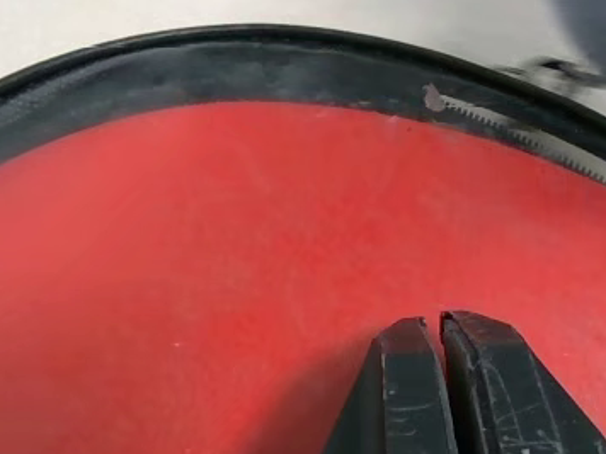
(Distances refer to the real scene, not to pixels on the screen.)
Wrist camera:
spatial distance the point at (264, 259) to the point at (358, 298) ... 1.8 cm
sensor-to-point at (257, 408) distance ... 10.0 cm
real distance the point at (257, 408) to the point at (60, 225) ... 5.0 cm
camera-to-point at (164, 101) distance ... 14.8 cm
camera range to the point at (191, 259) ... 11.8 cm
